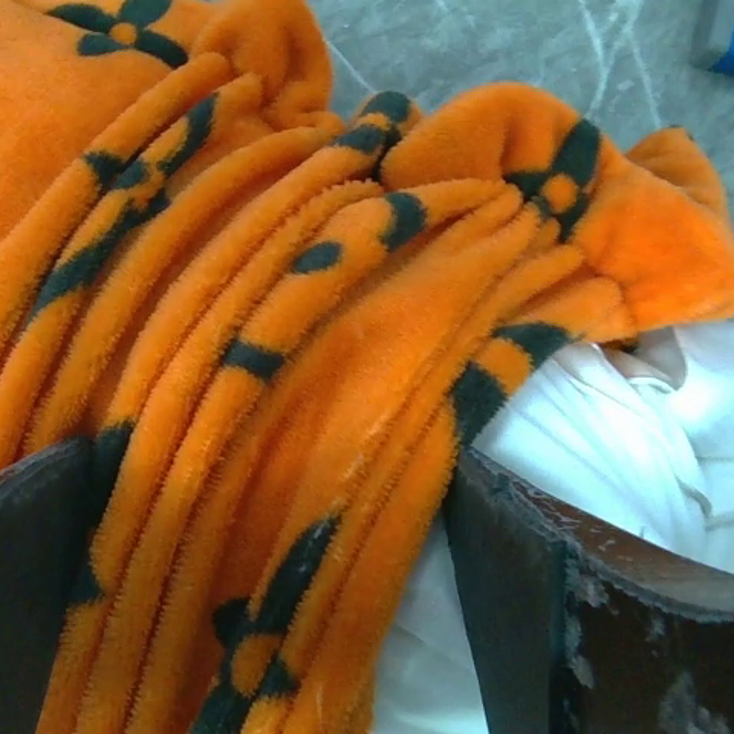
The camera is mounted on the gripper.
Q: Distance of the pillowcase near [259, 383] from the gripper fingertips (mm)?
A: Approximately 27 millimeters.
